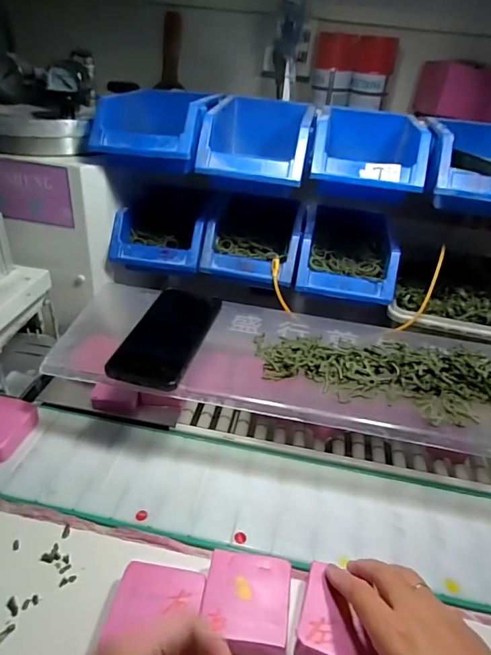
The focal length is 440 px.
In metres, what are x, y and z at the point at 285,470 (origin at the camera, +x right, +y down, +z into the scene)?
(0.043, 0.153, 0.478)

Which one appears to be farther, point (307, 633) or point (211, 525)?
point (211, 525)

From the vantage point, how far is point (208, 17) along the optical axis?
30.78 inches

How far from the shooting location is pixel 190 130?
0.500 metres

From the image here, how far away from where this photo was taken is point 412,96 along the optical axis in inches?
30.47

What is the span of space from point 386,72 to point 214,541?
2.381 ft

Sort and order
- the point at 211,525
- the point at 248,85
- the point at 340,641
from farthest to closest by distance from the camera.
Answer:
1. the point at 248,85
2. the point at 211,525
3. the point at 340,641

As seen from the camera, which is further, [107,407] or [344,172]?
[107,407]

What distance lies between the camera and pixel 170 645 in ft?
0.853

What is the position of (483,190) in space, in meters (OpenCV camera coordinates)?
(0.247, -0.142, 0.462)

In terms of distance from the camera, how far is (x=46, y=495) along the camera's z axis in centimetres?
42.7

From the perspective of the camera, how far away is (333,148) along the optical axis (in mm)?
603

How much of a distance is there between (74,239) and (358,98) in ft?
1.699

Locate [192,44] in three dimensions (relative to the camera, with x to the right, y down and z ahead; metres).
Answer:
(-0.095, -0.509, 0.800)

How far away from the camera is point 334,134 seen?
59.4cm

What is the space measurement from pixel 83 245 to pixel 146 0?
1.572 feet

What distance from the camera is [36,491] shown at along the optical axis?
1.410ft

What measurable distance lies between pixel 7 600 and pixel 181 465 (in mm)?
183

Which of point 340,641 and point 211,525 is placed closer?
point 340,641

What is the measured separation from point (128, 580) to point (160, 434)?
16.5 centimetres

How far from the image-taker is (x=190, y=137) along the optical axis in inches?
19.66

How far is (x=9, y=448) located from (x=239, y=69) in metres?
0.740

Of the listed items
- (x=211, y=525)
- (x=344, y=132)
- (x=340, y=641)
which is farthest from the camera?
(x=344, y=132)
